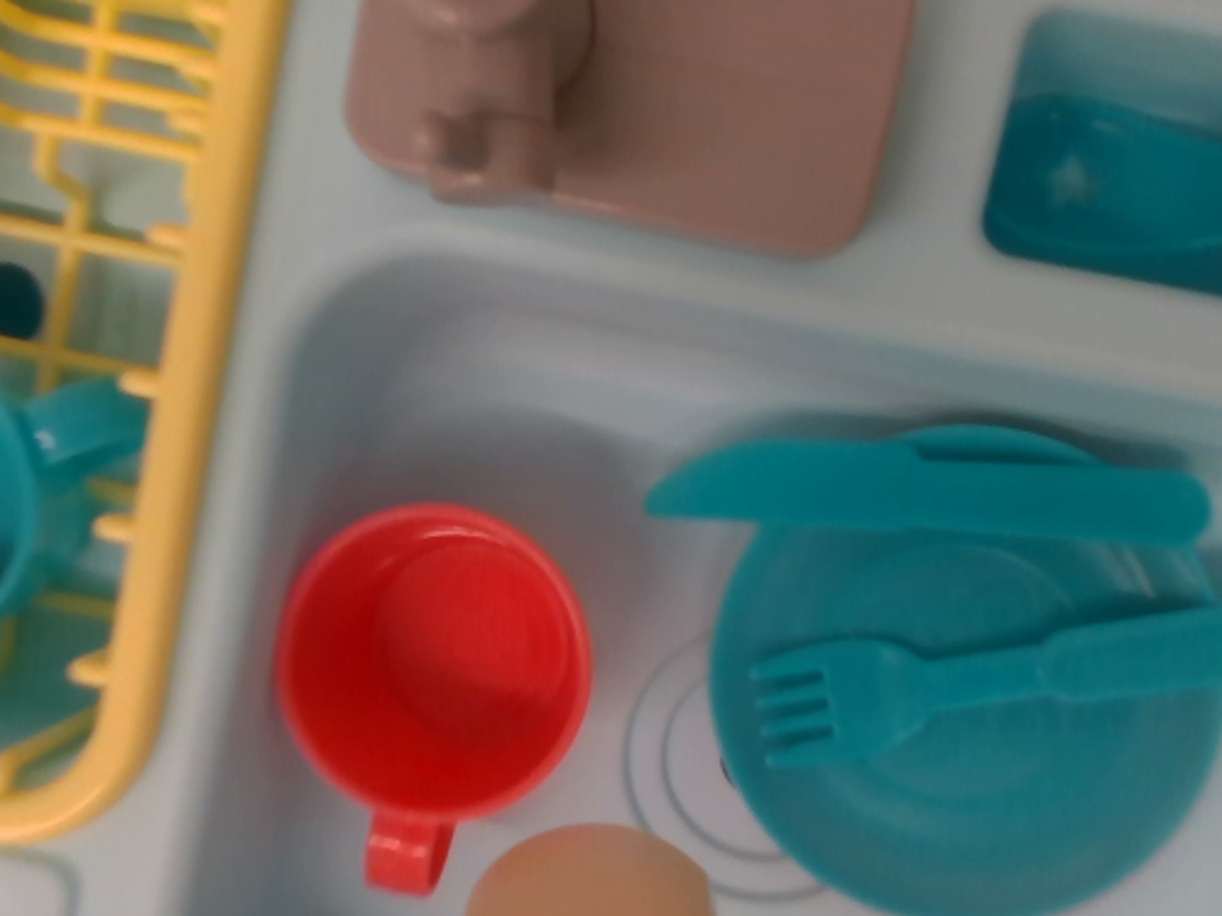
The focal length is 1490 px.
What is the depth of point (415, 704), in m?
0.314
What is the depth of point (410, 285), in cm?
26.9
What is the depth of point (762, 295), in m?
0.249
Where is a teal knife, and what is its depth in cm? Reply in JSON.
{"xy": [775, 481], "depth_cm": 29.3}
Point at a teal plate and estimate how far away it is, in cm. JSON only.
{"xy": [1015, 811], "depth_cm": 29.7}
